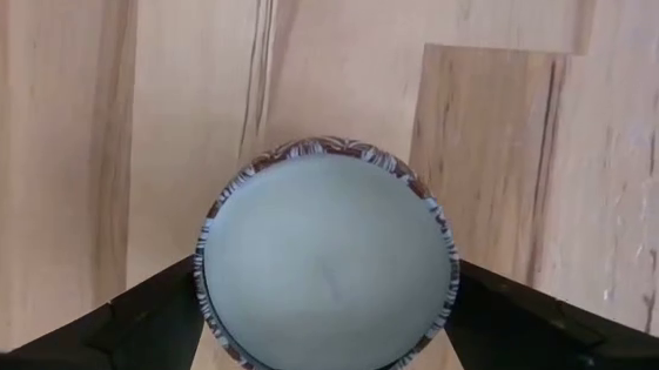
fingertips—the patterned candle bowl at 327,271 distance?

approx 1.6 cm

